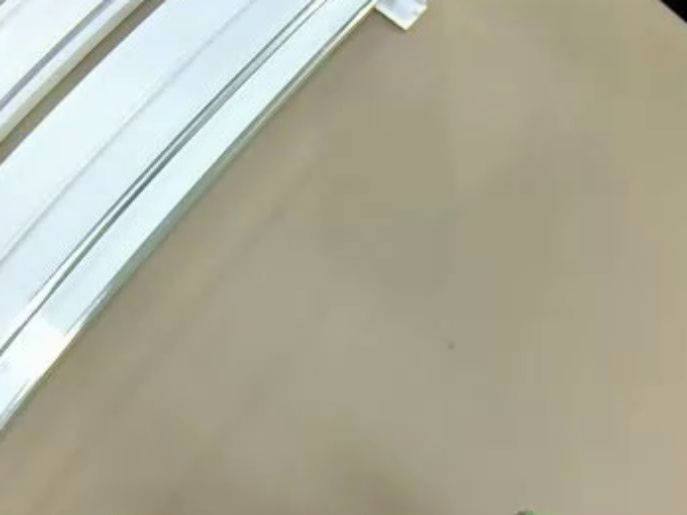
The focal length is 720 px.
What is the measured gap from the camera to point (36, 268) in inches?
9.52

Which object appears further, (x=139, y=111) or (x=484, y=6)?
(x=484, y=6)

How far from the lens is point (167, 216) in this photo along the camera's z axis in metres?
0.257

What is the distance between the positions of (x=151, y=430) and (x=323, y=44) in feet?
0.541

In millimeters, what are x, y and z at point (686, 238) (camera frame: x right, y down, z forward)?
(155, -10, 302)

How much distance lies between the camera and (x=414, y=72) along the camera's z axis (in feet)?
0.973

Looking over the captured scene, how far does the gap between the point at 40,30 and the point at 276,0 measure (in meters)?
0.098

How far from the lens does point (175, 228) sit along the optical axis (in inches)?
10.22

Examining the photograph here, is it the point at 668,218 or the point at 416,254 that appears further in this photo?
the point at 668,218

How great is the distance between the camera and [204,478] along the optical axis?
0.239 metres

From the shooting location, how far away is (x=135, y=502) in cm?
23.2

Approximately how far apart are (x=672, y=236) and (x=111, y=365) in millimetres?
241

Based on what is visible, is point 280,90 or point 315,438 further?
point 280,90

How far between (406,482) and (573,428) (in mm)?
71

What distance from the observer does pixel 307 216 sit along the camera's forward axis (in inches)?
10.67

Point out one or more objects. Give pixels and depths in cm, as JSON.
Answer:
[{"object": "rack", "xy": [50, 149], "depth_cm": 25.4}]

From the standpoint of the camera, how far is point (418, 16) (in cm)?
30.1

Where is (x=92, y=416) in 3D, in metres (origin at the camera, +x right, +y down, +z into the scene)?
(-0.088, 0.055, 0.236)
